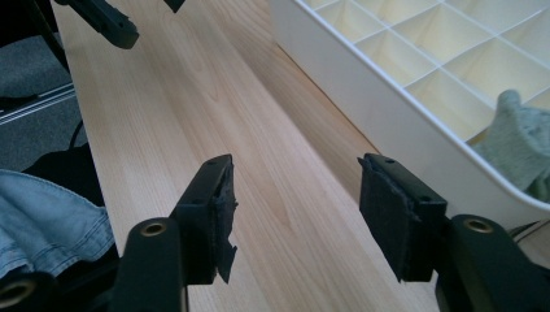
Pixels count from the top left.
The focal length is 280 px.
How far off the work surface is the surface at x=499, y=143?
0.064m
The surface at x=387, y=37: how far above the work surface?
0.043m
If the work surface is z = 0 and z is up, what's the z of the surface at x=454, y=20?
0.042m
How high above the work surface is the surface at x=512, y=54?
0.044m
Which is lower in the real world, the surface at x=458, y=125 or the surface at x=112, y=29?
the surface at x=458, y=125
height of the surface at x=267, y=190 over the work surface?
0.000m
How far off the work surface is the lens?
0.212m
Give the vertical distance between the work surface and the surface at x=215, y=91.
0.000m
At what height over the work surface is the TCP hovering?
0.111m
